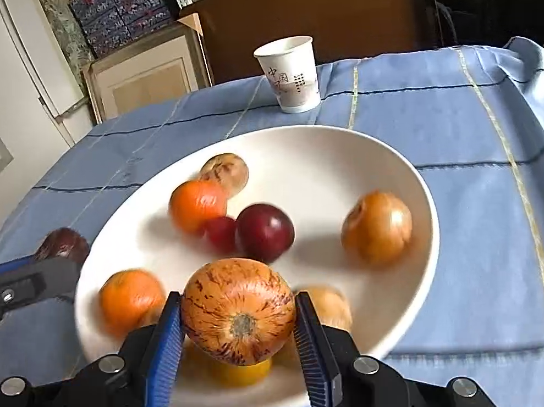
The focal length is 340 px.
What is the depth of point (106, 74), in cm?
137.2
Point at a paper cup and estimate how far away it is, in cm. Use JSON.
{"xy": [285, 60], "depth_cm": 35.7}
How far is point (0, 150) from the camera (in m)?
1.172
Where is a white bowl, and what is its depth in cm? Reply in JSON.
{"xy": [313, 172], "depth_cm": 28.5}
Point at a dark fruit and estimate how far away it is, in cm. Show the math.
Pixel: (264, 229)
Edge pixels: (236, 233), (294, 233)
Size in pixels = 294 - 236 = 58 px
True size ~ 3.7 cm
Distance = focal length * true size / size in pixels = 340 * 3.7 / 58 = 21.7 cm
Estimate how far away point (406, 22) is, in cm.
90.3
